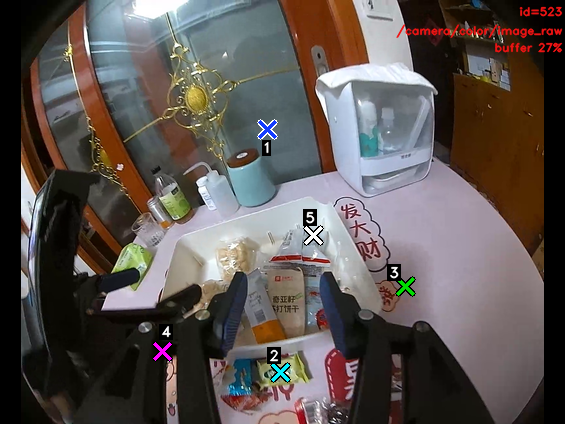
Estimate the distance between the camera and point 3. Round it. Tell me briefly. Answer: Roughly 10 inches.
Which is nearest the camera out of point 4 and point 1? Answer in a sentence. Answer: Point 4 is nearer the lens.
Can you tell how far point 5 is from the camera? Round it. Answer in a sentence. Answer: It's 13 inches away.
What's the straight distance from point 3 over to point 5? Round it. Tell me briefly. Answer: roughly 7 inches
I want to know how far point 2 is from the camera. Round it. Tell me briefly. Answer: Close to 8 inches.
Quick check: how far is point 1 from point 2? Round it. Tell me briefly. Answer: Looks like 22 inches.
